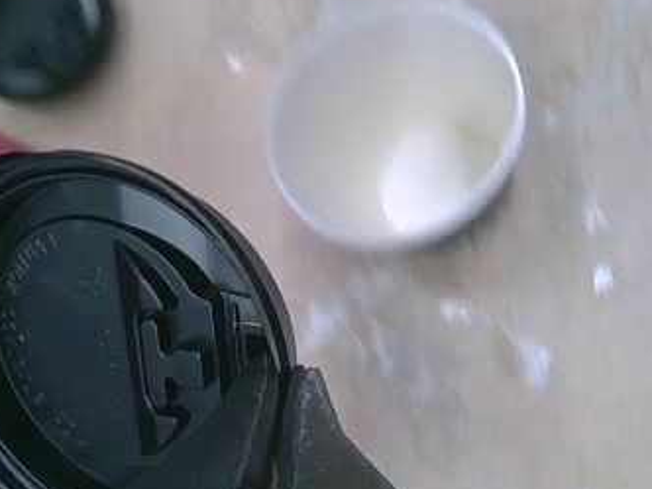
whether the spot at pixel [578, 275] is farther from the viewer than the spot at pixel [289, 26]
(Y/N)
N
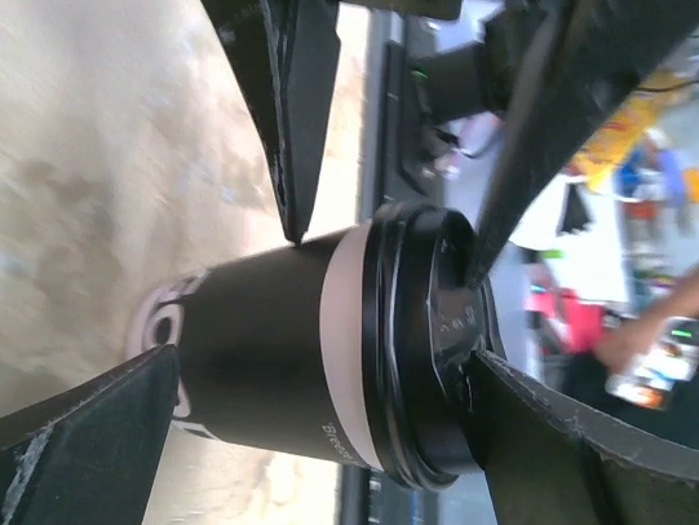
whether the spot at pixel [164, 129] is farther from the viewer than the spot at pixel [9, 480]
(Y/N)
Y
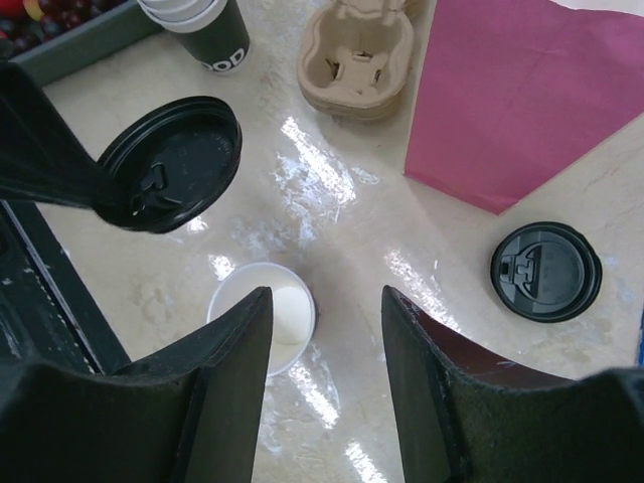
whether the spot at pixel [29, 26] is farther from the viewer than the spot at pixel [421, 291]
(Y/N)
Y
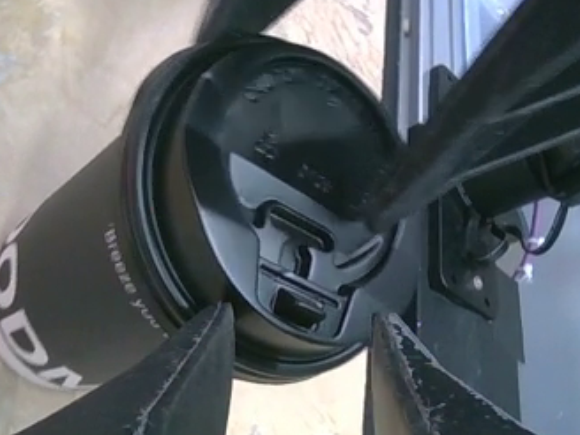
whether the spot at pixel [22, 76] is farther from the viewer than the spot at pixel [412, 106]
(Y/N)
N
